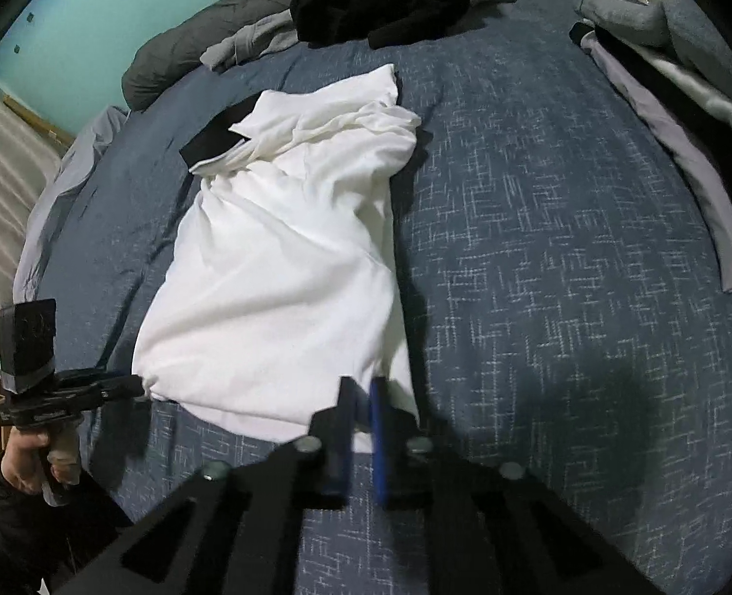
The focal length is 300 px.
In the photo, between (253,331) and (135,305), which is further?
(135,305)

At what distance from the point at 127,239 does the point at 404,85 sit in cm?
43.7

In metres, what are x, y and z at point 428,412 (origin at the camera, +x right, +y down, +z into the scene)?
(0.029, 0.053, 0.128)

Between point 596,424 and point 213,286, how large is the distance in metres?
0.23

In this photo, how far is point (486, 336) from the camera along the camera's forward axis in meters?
0.13

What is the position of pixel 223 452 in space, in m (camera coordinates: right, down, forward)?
(-0.092, 0.099, 0.158)

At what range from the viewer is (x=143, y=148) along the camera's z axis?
1.637ft

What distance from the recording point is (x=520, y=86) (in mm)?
199

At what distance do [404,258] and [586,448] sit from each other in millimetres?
139

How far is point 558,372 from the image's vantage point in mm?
112

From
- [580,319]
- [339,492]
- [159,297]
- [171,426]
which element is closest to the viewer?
[339,492]

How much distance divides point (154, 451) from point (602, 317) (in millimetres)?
323

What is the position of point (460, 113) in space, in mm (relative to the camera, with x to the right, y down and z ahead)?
(80, -155, 207)

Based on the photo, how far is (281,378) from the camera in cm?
14.2

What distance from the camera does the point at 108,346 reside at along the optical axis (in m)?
0.27

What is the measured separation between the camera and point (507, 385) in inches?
4.69

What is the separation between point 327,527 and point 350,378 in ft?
0.28

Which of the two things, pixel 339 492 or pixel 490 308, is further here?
pixel 490 308

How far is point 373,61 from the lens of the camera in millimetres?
290

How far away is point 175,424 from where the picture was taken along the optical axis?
180mm

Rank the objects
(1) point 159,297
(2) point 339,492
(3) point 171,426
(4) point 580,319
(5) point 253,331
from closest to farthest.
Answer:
1. (2) point 339,492
2. (4) point 580,319
3. (5) point 253,331
4. (3) point 171,426
5. (1) point 159,297

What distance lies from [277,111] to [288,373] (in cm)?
26.6

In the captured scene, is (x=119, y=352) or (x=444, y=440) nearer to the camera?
(x=444, y=440)
